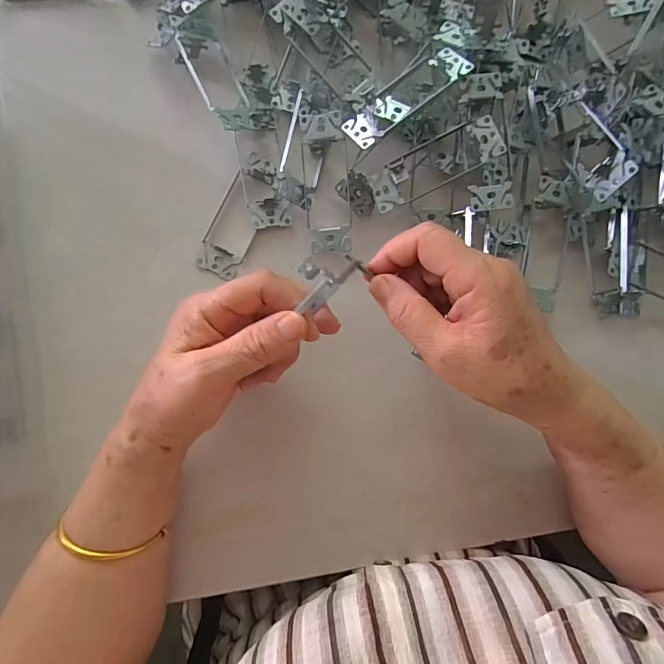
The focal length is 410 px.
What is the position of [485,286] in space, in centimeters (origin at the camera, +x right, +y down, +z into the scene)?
(8.3, -2.4, 22.3)

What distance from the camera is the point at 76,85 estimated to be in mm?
334

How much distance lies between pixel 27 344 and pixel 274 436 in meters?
0.201

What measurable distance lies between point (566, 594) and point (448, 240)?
0.200 m

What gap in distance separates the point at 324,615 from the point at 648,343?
342 millimetres

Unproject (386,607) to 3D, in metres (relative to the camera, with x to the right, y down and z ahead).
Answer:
(0.030, 0.152, 0.229)

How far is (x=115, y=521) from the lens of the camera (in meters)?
0.256

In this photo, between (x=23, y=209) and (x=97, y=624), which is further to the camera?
(x=23, y=209)

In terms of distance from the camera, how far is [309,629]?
22.6 cm

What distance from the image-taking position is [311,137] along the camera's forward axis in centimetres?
32.6

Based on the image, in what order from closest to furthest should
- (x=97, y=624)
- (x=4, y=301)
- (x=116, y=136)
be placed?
(x=97, y=624) < (x=4, y=301) < (x=116, y=136)

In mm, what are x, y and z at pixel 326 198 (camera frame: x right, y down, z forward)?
(-5, -112, 349)

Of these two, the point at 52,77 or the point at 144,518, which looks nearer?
the point at 144,518

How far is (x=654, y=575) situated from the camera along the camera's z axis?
0.956 ft

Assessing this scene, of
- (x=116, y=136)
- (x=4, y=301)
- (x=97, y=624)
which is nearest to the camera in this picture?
(x=97, y=624)

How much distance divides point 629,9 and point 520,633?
46.7 cm

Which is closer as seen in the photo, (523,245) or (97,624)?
(97,624)

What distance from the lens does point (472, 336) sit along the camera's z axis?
231 millimetres

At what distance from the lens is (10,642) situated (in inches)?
9.73

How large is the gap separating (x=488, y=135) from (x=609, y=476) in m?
0.258

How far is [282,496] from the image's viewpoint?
0.330m

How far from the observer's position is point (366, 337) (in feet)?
1.110
